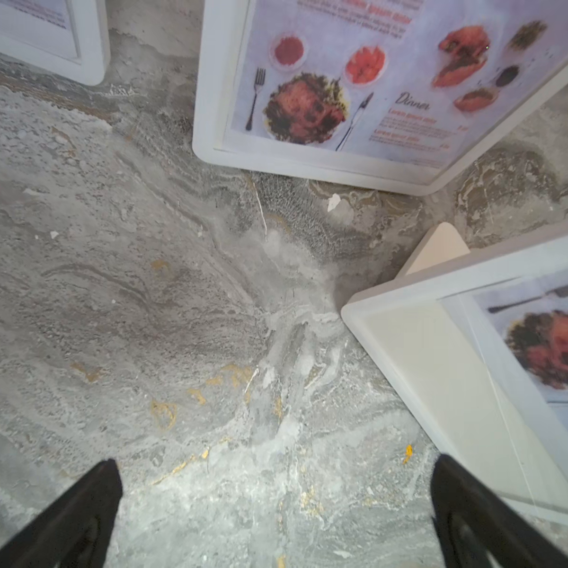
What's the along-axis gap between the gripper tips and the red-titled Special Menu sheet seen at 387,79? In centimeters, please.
10 cm

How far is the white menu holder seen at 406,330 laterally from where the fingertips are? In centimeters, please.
right: 7 cm

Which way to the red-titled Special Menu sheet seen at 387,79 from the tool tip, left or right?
right

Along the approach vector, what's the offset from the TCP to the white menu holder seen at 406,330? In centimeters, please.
8 cm

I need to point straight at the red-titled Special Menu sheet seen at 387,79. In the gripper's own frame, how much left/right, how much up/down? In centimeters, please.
right: 5 cm and up: 10 cm

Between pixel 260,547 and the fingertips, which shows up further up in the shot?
the fingertips

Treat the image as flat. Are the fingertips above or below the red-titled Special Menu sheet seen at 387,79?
below

